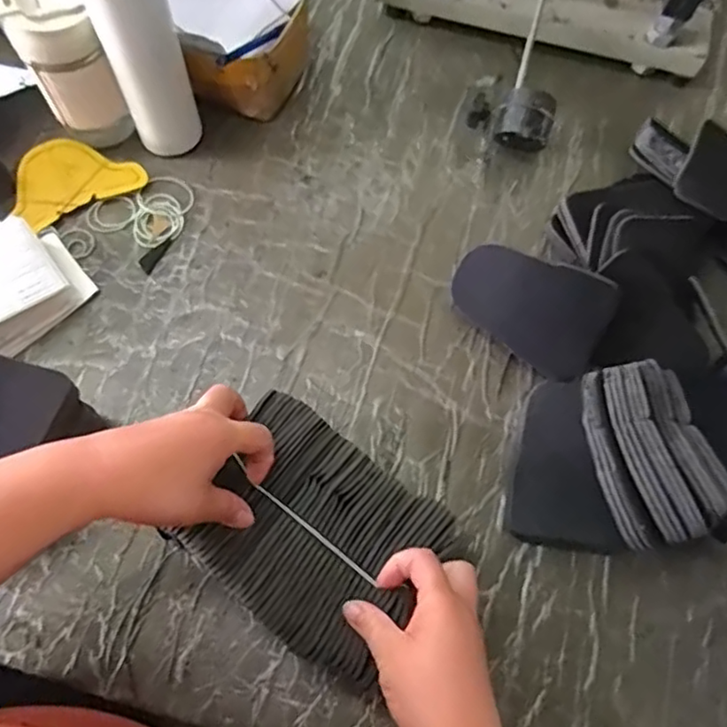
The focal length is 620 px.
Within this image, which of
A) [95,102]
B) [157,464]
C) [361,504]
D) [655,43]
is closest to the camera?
[157,464]

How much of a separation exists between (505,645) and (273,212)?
17.67 inches

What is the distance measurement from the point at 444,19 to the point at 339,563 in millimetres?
610

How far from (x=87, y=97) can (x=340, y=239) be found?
0.908 feet

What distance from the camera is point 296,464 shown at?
1.527 ft

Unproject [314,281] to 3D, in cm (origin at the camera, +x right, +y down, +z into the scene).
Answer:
(-4.8, -8.1, 60.9)

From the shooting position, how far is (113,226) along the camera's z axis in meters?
0.619

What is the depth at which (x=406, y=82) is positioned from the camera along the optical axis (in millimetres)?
692

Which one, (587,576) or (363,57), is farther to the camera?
(363,57)

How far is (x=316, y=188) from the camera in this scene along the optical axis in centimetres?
64.4

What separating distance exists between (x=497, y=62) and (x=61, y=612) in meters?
0.701

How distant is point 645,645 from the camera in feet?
1.662

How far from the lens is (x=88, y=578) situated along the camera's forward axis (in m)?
0.505

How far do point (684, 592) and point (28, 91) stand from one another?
0.771 meters

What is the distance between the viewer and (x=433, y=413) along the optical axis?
56.7 cm

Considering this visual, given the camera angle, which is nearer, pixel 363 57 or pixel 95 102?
pixel 95 102

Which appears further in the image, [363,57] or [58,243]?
[363,57]

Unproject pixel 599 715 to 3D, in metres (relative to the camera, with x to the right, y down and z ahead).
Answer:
(0.181, 0.269, 0.487)

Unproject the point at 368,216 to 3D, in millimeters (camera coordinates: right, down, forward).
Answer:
(5, -151, 638)

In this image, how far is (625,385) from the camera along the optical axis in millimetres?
497

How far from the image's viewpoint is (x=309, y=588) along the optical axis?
426mm

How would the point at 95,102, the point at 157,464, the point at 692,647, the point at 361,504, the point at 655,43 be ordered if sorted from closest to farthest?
the point at 157,464, the point at 361,504, the point at 692,647, the point at 95,102, the point at 655,43

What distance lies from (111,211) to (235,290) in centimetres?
15.6
